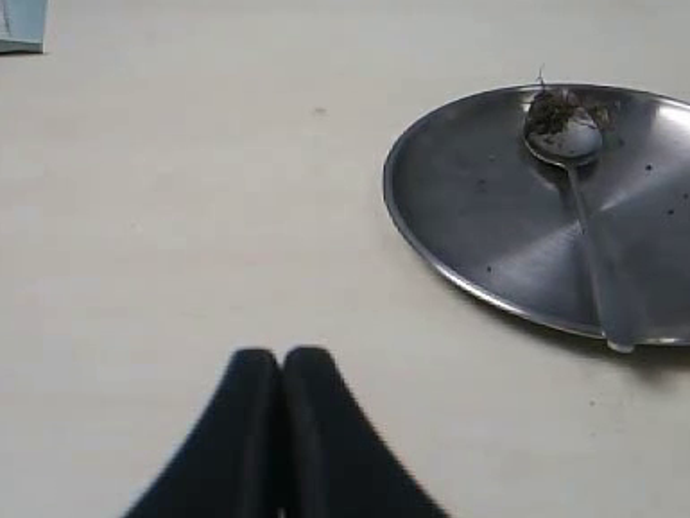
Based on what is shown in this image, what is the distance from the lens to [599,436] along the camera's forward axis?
13.23 inches

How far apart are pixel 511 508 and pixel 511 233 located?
0.481ft

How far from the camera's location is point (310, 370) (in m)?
0.110

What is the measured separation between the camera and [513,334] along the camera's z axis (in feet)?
1.228

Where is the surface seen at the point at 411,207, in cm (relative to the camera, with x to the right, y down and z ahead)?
(3.1, -2.5, 42.3)

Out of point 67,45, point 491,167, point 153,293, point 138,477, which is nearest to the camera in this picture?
point 138,477

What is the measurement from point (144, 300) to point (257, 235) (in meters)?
0.066

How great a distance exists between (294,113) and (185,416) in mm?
230

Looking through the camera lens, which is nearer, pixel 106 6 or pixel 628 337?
pixel 628 337

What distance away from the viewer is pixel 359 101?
1.723 feet

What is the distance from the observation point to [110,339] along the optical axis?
367mm

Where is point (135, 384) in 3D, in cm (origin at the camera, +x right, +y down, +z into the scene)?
(-8.3, 5.0, 34.9)

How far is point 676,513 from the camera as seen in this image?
313 millimetres

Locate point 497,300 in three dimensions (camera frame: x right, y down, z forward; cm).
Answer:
(6.2, 1.6, 37.1)

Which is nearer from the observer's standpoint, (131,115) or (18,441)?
(18,441)

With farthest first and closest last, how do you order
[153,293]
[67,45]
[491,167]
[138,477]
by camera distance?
[67,45] → [491,167] → [153,293] → [138,477]

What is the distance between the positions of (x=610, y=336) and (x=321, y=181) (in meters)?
0.171

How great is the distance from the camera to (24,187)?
1.481 feet

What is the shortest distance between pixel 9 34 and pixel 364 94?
0.831 feet

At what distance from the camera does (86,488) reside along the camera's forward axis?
1.023ft

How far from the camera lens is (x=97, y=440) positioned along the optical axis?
12.92 inches

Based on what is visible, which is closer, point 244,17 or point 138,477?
point 138,477

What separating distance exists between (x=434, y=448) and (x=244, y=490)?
0.833 feet
